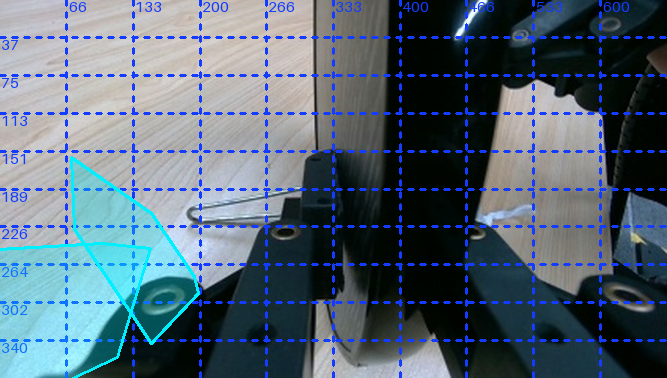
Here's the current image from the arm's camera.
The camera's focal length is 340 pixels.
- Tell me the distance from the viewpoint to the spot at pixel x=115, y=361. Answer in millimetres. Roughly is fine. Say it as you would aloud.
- Forty-eight millimetres.
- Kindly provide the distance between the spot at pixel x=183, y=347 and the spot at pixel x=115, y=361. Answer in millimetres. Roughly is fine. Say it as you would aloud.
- Nine millimetres.
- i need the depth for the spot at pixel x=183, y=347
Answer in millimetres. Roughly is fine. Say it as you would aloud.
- Fifty-two millimetres.
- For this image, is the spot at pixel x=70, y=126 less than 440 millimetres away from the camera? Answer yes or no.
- Yes.
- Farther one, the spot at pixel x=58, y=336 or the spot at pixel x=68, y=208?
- The spot at pixel x=68, y=208.
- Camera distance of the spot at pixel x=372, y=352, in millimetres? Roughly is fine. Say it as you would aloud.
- Eighty-six millimetres.
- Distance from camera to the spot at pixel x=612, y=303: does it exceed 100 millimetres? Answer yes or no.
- No.
